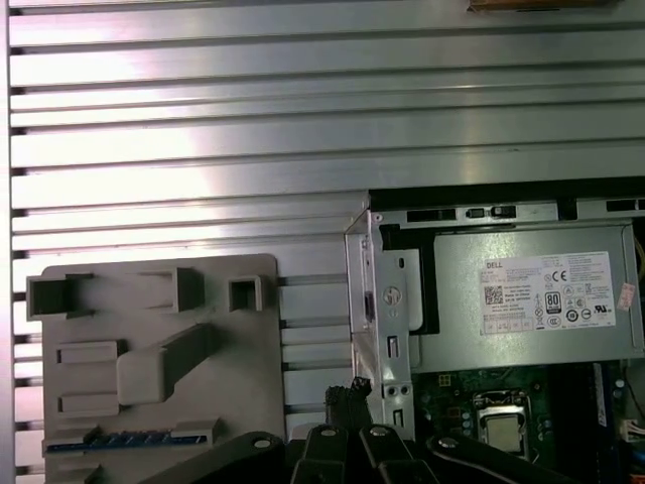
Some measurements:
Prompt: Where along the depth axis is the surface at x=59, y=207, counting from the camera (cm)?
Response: 38.0 cm

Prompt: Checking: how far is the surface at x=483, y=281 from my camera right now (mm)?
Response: 223 mm

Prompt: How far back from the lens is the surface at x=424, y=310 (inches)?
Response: 8.3 in

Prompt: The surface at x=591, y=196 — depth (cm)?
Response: 21.6 cm

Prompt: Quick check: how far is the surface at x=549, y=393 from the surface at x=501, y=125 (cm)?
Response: 25.6 cm

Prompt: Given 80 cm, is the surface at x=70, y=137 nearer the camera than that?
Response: Yes

